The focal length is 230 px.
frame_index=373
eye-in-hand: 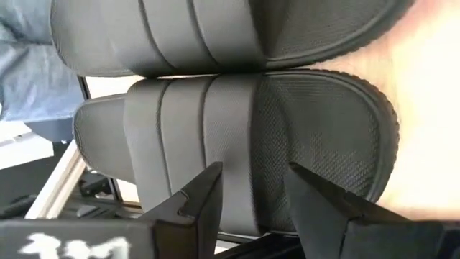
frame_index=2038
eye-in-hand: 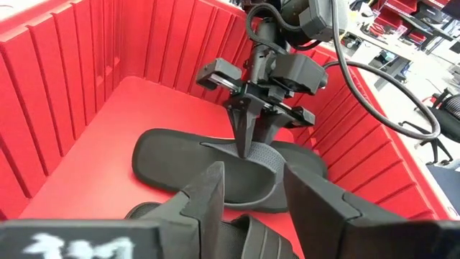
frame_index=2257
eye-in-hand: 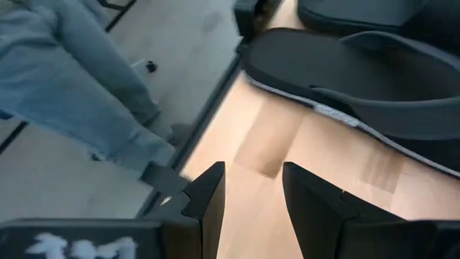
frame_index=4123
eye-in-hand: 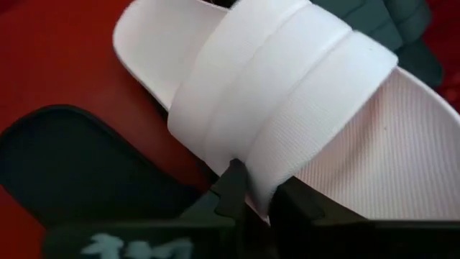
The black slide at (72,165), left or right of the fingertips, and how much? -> 14.0 centimetres left
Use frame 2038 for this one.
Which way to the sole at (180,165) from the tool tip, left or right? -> left
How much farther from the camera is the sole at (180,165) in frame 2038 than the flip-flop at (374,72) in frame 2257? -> 9.9 centimetres
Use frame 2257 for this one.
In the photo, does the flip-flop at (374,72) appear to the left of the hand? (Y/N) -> N
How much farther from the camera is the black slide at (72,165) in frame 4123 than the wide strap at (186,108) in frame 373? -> 6.2 centimetres
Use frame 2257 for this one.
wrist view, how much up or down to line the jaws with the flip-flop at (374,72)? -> 3.0 centimetres up
